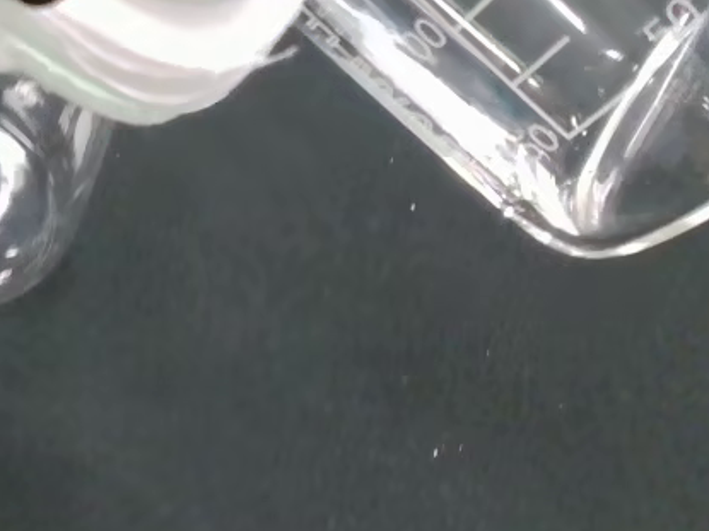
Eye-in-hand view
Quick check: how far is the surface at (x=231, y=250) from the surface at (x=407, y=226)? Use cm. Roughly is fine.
roughly 5 cm
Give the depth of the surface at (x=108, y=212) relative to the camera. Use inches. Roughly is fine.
roughly 10 in
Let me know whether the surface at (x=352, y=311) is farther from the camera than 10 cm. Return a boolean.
true
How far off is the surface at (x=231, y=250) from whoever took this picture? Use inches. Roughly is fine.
roughly 10 in
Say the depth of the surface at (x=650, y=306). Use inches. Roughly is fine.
roughly 12 in
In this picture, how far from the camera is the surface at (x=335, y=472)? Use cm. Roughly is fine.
roughly 25 cm
